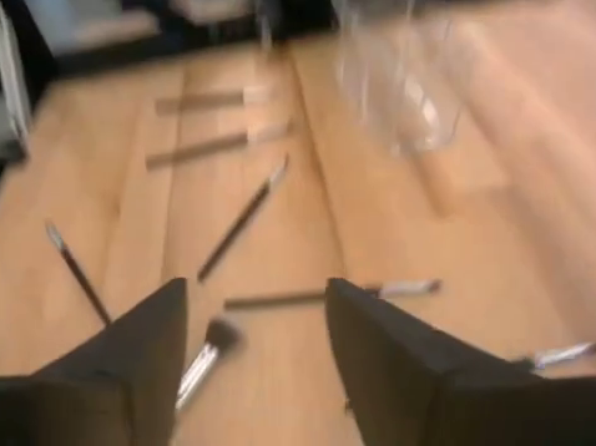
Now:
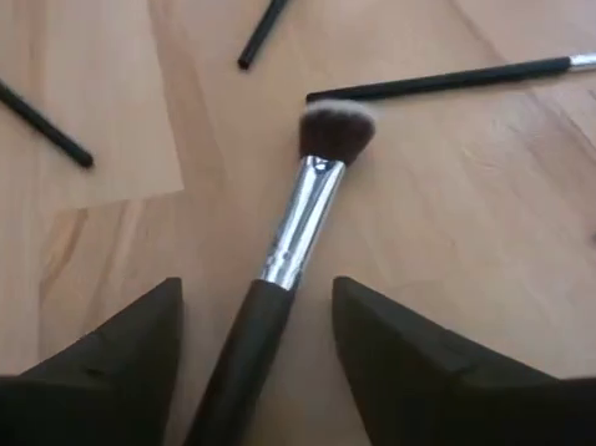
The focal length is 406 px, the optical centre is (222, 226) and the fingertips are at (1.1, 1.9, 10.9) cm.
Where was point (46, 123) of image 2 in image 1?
[99, 301]
